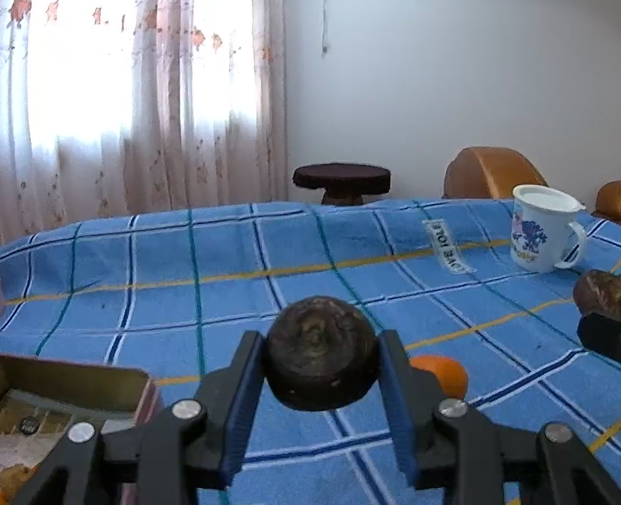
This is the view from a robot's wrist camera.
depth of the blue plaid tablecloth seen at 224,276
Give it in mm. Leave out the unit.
393
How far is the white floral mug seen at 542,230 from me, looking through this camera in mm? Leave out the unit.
382
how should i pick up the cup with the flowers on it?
hold it by its handle and keep it upright in case there's something in it.
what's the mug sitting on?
the mug is on the blue plaid cloth.
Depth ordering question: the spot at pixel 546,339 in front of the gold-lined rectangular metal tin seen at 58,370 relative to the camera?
No
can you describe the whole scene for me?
a black two-fingered gripper is holding a dark brown round object above a surface covered with a blue plaid cloth. a white floral mug, something orange and an open box are also around. behind them are a pale wall, a bright window with patterned curtains, a dark round stool and some brown rounded furniture.
